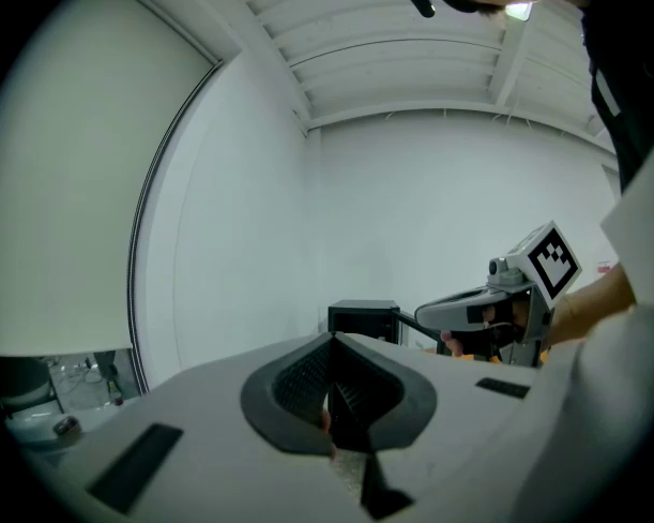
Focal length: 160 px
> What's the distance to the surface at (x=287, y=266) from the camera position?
About 111.2 cm.
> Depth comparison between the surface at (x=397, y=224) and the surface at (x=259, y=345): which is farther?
The surface at (x=397, y=224).
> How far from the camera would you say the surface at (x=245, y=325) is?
About 73.6 cm.
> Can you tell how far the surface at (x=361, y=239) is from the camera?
About 120.3 cm.
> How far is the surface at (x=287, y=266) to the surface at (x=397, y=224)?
About 85.8 cm.
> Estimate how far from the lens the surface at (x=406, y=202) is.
About 111.0 cm.
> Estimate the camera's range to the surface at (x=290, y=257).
About 115.4 cm.
